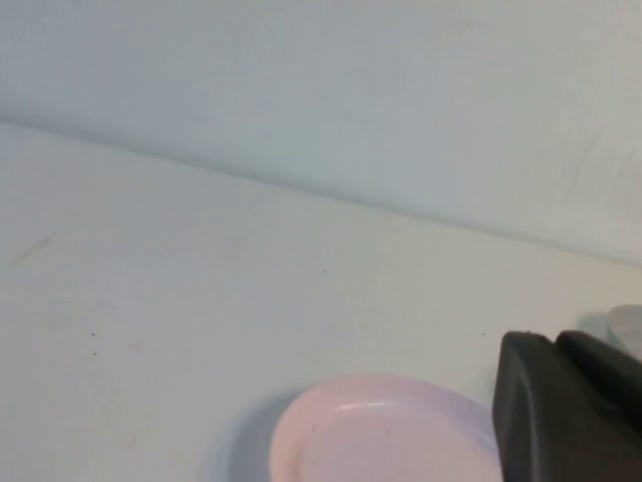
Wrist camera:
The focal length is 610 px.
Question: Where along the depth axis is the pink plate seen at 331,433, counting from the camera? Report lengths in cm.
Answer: 37.5 centimetres

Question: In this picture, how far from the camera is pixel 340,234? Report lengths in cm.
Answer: 68.7 centimetres

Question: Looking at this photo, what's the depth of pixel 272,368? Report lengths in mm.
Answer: 425 millimetres

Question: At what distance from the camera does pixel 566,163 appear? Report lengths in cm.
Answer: 74.8 centimetres

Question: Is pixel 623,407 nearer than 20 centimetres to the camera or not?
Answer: Yes

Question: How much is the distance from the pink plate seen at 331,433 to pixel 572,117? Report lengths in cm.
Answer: 52.6 centimetres

